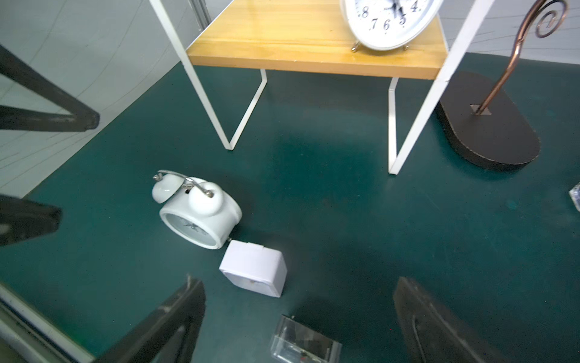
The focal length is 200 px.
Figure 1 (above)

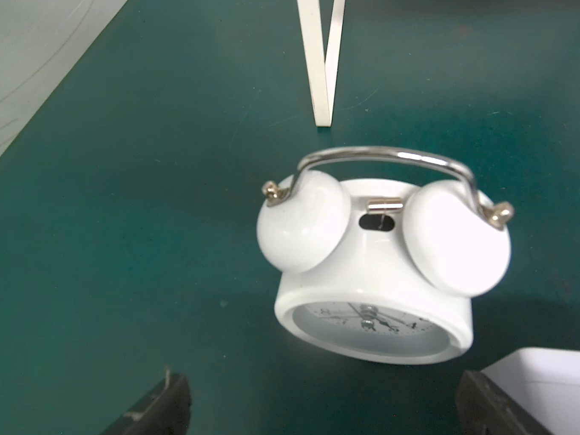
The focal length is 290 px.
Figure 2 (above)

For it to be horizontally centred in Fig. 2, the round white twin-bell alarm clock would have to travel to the left.
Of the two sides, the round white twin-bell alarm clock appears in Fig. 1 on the left.
